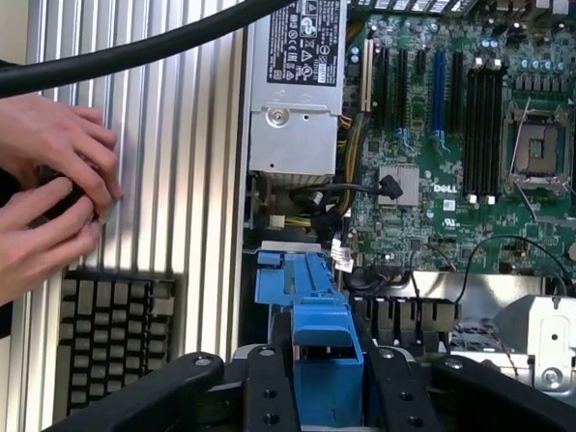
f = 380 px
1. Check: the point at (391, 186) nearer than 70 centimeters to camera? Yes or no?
Yes.
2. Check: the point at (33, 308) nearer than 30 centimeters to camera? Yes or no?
No.
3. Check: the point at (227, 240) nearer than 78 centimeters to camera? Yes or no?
Yes.
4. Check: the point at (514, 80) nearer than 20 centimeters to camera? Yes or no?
No.
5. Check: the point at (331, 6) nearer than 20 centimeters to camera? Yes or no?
No.
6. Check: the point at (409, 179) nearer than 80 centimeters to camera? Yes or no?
Yes.
